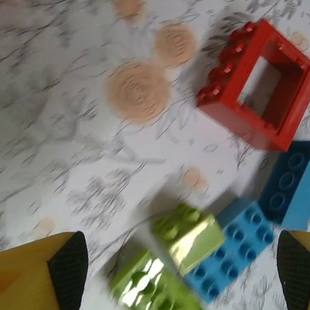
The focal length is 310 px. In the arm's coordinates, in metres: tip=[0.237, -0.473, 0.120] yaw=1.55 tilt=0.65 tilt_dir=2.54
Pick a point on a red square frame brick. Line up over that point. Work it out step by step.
Red square frame brick: pixel (261, 86)
Going straight down, the gripper lands at: (117, 203)
Error right in the image ≈ 0.104 m
Error up in the image ≈ 0.079 m
Image right, in the arm's axes = (cos(yaw), sin(yaw)) = (cos(1.55), sin(1.55)) = (0.021, 1.000)
Image up, in the arm's axes = (-sin(yaw), cos(yaw)) = (-1.000, 0.021)
Move = error right × image right + error up × image up = 0.104 × (0.021, 1.000) + 0.079 × (-1.000, 0.021) = (-0.077, 0.106) m
Target = tip + move = (0.237, -0.473) + (-0.077, 0.106) = (0.160, -0.367) m
Length of the move = √((-0.077)² + 0.106²) = 0.131 m
Lined up before moving (within 0.02 m)? 0.131 ≥ 0.02, so no
